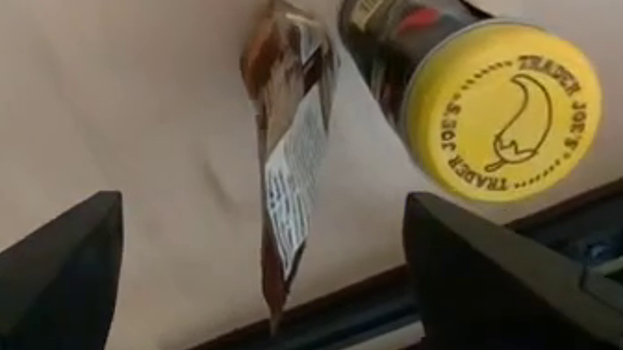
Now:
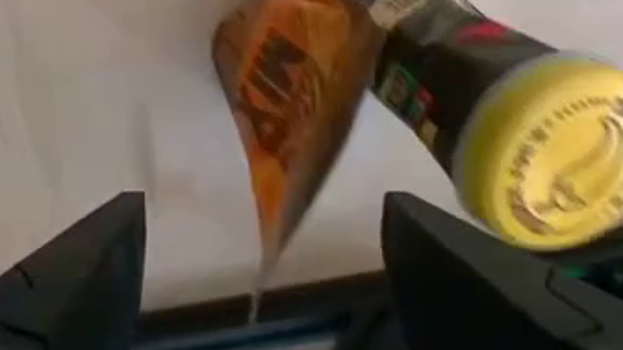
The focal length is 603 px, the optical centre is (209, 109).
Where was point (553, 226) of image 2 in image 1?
[511, 180]
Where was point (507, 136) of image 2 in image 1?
[427, 116]
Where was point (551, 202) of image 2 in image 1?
[499, 159]
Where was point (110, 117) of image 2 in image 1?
[175, 163]
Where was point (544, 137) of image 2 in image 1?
[458, 109]
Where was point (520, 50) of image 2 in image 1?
[437, 34]
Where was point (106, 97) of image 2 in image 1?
[166, 148]
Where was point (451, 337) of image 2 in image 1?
on the gripper
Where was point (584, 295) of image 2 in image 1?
on the gripper
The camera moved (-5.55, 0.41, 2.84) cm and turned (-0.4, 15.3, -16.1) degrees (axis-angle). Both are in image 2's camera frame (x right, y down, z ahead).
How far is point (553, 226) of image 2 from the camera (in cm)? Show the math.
In image 1: (511, 180)
Lens distortion: small
Without the rotation = (511, 180) rotated by (0.4, -15.3, 16.1) degrees = (304, 223)
Shift in x = 304 - 553 = -249 px
Pixels from centre = 304 - 209 = 95 px
Depth = (focal length * move right - pixels from centre * move ahead) / shift = (603 * (-5.55) - 95 * 2.84) / (-249) = (-3346.65 - 269.8) / (-249) = -3616.45 / (-249) = 14.5 cm
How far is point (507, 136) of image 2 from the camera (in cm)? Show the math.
In image 1: (427, 116)
Lens distortion: small
Without the rotation = (427, 116) rotated by (0.4, -15.3, 16.1) degrees = (250, 147)
Shift in x = 250 - 507 = -257 px
Pixels from centre = 250 - 209 = 41 px
Depth = (focal length * move right - pixels from centre * move ahead) / shift = (603 * (-5.55) - 41 * 2.84) / (-257) = (-3346.65 - 116.44) / (-257) = -3463.09 / (-257) = 13.5 cm
